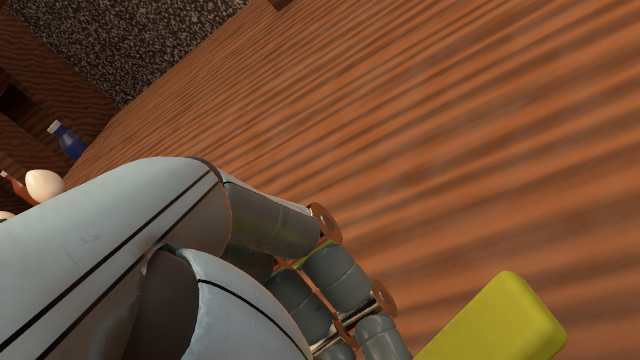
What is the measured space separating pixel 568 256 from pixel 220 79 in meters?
0.89

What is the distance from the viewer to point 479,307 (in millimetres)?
180

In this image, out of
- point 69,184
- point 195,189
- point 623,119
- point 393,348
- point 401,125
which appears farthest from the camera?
point 69,184

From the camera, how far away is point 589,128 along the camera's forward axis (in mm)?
313

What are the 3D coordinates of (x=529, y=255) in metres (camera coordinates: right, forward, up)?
(0.098, 0.283, -0.035)

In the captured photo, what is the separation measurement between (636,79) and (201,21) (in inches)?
105.55

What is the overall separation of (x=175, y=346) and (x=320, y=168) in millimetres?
415

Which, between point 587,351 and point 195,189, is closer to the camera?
point 195,189

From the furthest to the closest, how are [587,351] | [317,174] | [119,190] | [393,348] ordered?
[317,174] → [587,351] → [393,348] → [119,190]

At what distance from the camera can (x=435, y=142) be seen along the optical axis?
1.351 feet

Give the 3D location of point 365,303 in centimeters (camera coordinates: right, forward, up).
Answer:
(1.5, 20.4, -4.2)

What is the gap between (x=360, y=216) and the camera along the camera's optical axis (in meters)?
0.41

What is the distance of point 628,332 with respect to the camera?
8.80 inches

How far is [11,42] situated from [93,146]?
0.37m

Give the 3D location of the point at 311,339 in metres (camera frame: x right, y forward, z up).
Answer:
(-0.003, 0.213, -0.056)

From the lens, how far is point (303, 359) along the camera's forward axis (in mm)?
121

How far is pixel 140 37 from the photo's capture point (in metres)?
2.95

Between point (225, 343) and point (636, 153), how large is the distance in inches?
9.49

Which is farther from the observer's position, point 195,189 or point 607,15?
point 607,15

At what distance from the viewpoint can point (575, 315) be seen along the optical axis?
0.24 m

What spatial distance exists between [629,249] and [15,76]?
1.75 m

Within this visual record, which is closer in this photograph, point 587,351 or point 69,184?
point 587,351

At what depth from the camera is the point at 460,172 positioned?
0.37m
